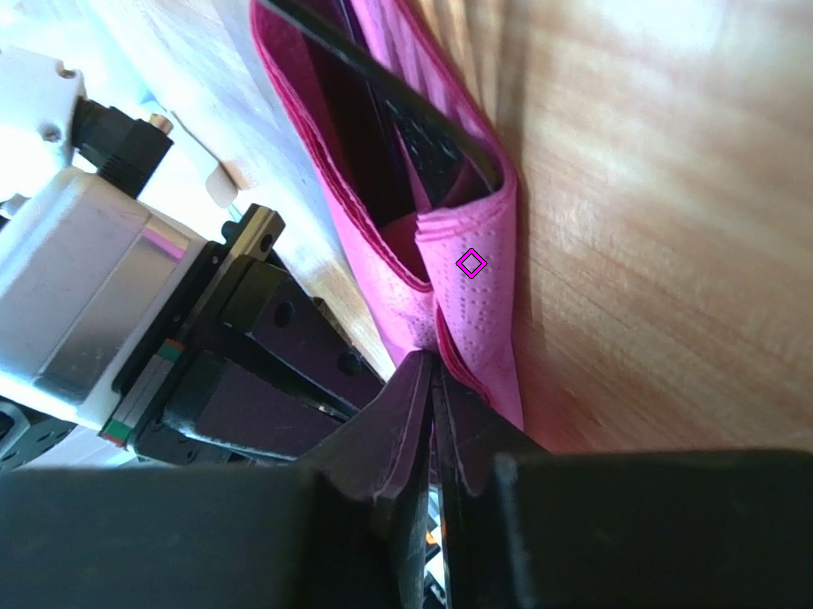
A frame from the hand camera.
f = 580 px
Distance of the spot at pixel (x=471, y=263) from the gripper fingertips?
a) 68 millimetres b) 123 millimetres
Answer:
a
